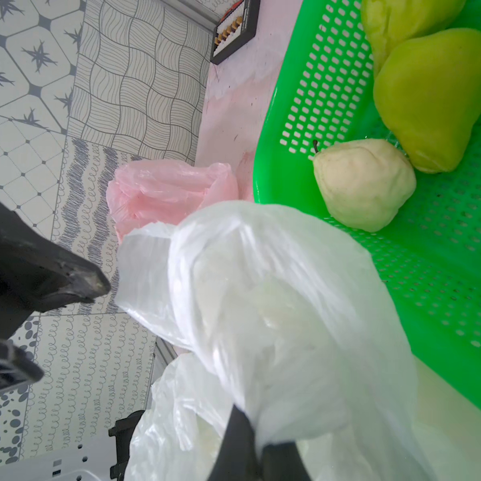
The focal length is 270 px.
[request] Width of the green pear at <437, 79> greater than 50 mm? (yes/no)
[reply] Yes
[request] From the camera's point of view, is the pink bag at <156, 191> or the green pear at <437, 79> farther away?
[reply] The pink bag
